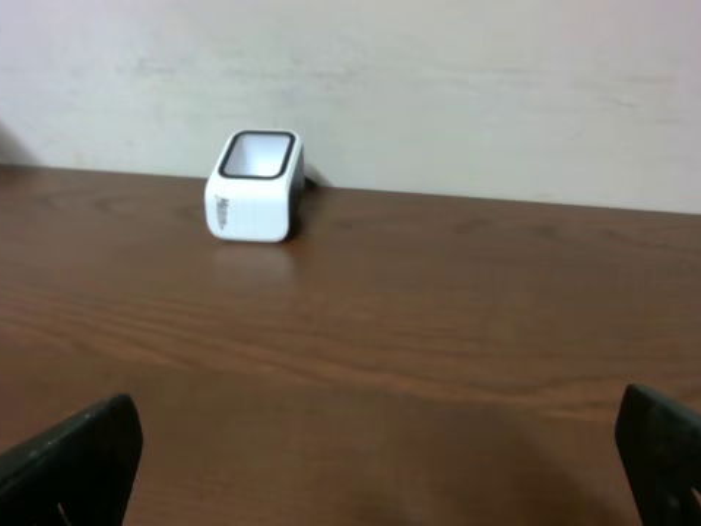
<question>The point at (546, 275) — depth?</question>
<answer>approximately 43.6 centimeters</answer>
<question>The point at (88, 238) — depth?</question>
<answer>approximately 52.1 centimeters</answer>
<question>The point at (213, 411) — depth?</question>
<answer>approximately 31.2 centimeters</answer>
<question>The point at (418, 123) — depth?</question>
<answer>approximately 56.1 centimeters</answer>
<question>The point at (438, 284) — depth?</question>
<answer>approximately 43.0 centimeters</answer>
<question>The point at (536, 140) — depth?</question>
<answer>approximately 53.9 centimeters</answer>
